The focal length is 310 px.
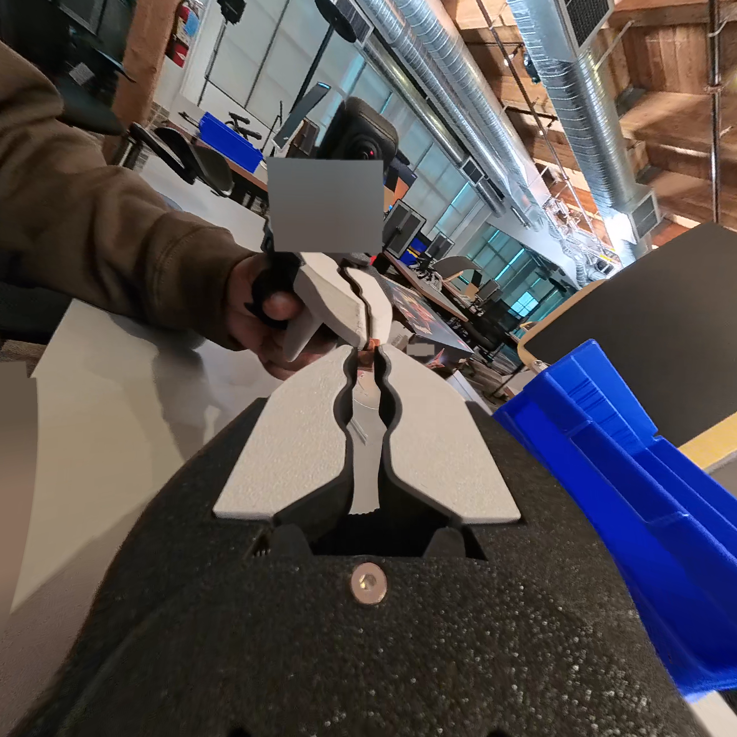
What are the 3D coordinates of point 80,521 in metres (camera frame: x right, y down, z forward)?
(-0.145, 0.077, 0.156)

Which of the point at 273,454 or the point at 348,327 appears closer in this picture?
the point at 273,454

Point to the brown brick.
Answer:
(367, 353)

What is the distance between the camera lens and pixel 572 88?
8.268 ft

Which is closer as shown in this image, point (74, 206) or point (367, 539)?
point (367, 539)

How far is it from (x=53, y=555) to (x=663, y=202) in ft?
19.146

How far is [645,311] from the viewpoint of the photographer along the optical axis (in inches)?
22.26

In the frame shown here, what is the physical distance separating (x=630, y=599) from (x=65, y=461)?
0.242 m

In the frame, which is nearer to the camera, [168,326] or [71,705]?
[71,705]

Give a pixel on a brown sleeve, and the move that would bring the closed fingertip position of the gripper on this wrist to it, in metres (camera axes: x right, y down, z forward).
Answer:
[119,239], offset (-0.201, -0.096, 0.107)

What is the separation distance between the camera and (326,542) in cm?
21.8

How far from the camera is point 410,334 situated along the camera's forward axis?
0.555m

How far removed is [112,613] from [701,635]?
27.6cm

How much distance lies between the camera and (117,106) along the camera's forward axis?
2.082m

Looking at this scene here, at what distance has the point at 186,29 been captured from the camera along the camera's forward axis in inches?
80.34

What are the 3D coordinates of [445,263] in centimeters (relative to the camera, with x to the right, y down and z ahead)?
(77.7, -106.1, 313.6)

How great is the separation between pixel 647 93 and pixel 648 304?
4402 millimetres

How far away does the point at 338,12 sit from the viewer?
246.1cm

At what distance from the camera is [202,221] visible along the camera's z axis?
0.902 ft
